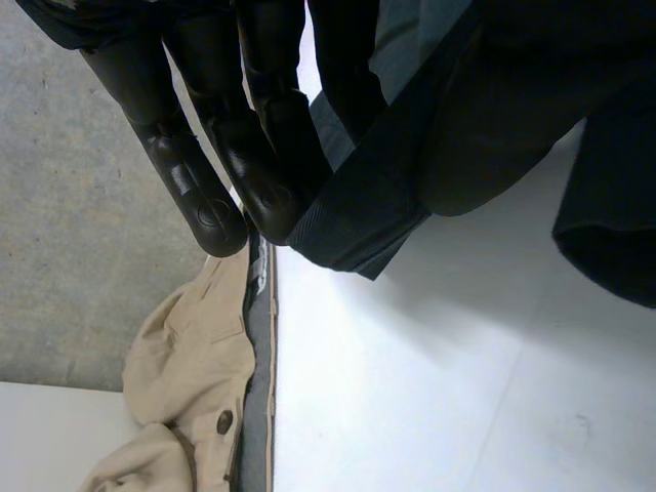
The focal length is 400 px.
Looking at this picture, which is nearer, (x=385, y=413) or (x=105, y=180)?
(x=385, y=413)

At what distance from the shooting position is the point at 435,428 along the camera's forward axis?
0.541ft

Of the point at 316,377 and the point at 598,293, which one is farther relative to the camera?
the point at 316,377

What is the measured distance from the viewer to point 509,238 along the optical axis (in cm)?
15.9

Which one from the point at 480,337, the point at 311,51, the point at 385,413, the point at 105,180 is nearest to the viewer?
the point at 480,337

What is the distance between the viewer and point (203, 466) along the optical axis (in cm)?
30.6

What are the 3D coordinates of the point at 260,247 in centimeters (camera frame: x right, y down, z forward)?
(-6.4, -0.2, 37.8)

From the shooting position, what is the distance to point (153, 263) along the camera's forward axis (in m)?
0.600

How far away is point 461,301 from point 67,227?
1.822 ft

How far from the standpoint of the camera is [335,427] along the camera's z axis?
0.221 meters

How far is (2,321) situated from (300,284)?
1.568 feet

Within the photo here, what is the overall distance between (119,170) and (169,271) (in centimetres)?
16.1

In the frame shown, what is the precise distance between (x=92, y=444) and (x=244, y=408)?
0.313 metres

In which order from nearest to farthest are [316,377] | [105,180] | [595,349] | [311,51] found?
[595,349] → [316,377] → [311,51] → [105,180]

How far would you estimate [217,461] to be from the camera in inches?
11.33

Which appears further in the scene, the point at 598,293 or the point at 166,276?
the point at 166,276

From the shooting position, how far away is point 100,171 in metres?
0.545

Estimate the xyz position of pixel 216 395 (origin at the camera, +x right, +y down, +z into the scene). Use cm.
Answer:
(-9.7, 12.7, 34.8)

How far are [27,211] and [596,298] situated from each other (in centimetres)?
62.0

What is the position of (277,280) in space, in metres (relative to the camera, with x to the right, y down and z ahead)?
(-0.044, 0.026, 0.342)

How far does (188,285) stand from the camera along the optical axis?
545 millimetres

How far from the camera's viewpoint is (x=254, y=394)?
1.003 ft

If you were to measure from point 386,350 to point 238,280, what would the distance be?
20.0cm
